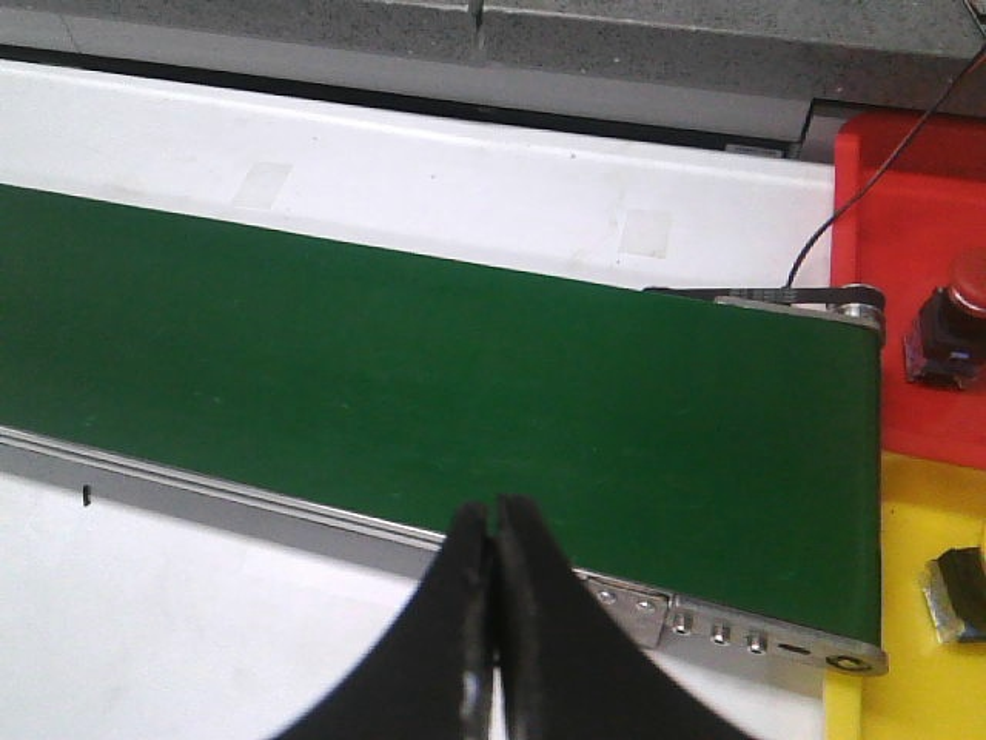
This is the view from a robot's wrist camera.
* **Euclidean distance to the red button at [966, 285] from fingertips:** 33.3 cm.
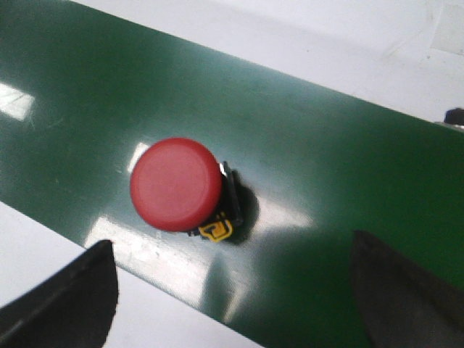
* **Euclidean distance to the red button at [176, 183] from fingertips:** 4.1 cm.
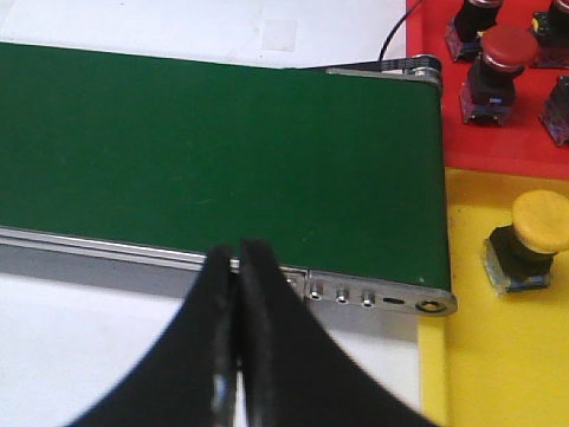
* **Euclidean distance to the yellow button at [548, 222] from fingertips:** 26.9 cm.
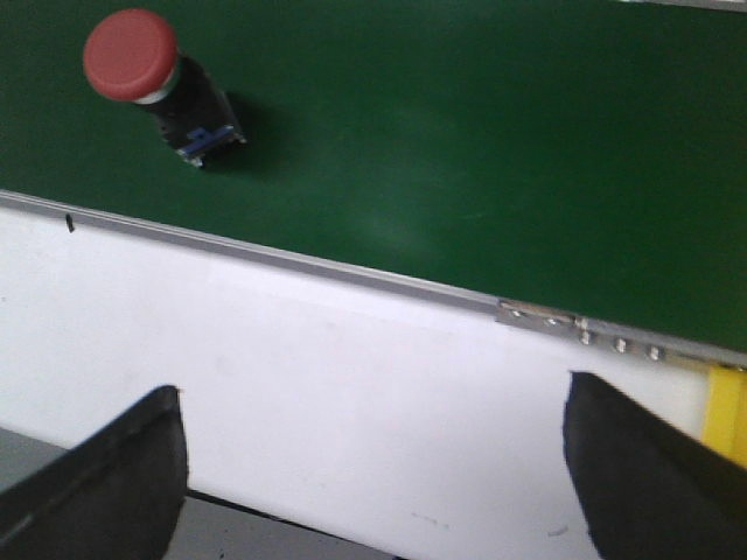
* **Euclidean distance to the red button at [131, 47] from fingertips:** 18.3 cm.
